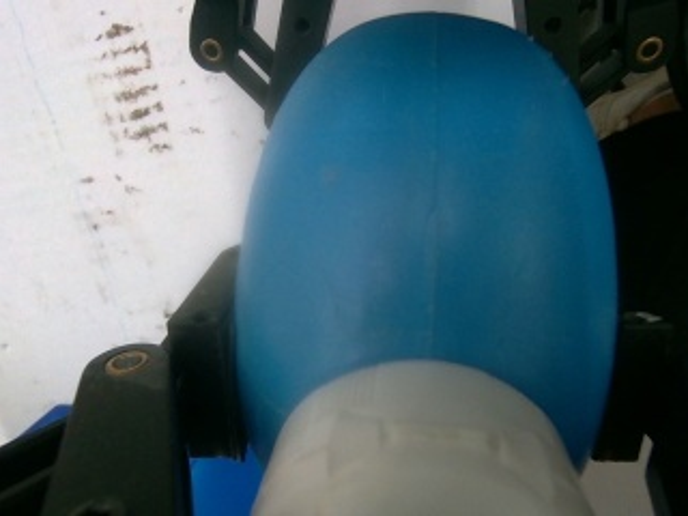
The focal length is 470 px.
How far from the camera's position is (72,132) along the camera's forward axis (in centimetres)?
29.3

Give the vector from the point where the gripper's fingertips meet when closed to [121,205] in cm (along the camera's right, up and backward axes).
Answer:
(-15.6, 4.2, -19.2)

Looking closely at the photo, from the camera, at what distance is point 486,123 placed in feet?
0.218

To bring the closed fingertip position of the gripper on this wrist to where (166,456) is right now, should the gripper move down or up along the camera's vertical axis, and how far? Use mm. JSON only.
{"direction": "down", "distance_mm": 16}

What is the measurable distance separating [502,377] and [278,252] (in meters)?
0.038

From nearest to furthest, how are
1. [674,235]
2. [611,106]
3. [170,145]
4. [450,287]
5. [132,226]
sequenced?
[450,287] → [170,145] → [132,226] → [674,235] → [611,106]

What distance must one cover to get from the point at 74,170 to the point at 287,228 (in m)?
0.290

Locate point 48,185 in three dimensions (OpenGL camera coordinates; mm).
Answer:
(-196, 48, -310)

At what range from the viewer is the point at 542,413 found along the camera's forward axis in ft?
0.209

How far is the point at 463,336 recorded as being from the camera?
0.217 ft

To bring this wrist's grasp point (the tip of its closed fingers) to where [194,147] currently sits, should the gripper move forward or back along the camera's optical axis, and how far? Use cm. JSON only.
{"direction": "forward", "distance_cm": 16.8}

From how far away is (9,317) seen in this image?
1.180ft

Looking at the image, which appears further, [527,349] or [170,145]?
[170,145]

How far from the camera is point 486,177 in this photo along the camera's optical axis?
0.065 m

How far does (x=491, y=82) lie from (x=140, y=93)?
0.260m

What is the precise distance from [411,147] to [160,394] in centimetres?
5.0

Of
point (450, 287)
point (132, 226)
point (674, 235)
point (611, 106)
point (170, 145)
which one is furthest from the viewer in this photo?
point (611, 106)

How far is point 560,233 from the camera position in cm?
6.8

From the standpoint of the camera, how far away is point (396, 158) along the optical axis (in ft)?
0.215

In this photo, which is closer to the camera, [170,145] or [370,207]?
[370,207]

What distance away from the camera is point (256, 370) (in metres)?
0.075

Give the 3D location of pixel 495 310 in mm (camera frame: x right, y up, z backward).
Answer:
(22, -8, -66)

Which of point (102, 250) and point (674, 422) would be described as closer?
point (674, 422)

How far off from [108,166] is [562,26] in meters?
0.279

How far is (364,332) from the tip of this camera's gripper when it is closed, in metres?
0.049

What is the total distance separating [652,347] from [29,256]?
0.378 metres

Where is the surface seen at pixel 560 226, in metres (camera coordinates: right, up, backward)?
(0.032, 0.005, -0.068)
